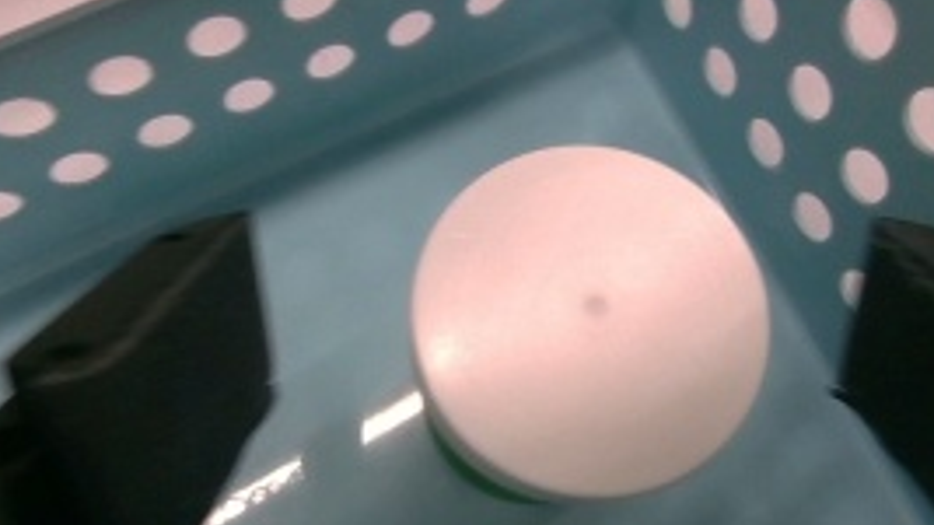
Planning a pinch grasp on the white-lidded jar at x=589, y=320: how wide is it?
3.9 cm

